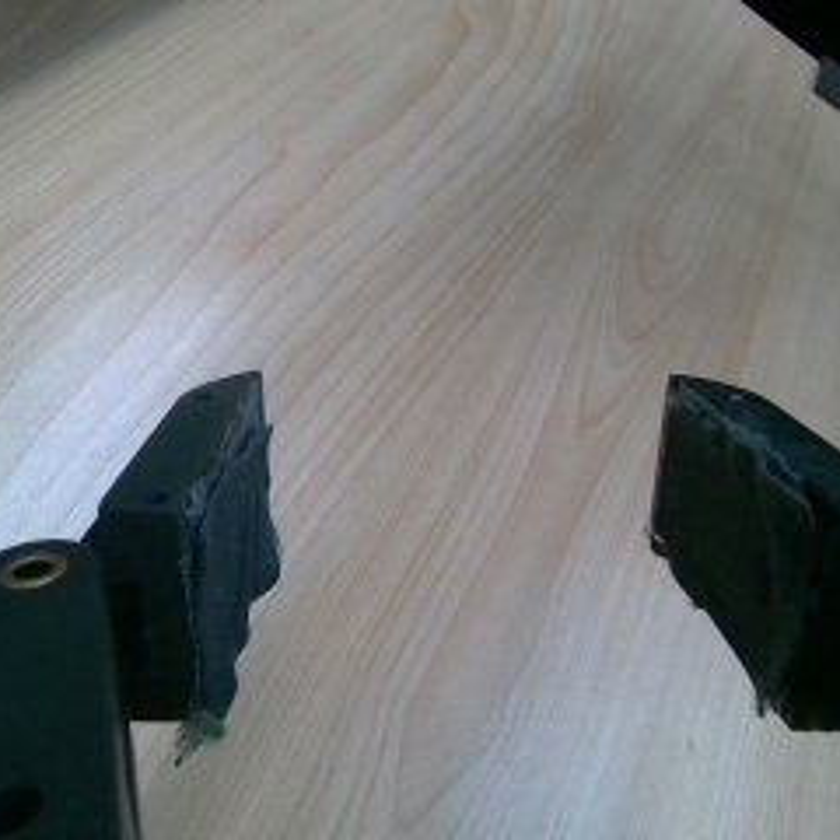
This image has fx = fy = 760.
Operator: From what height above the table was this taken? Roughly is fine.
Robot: 17 cm.
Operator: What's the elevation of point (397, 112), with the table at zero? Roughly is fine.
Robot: 0 cm.
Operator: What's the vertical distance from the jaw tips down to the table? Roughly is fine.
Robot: 8 cm.
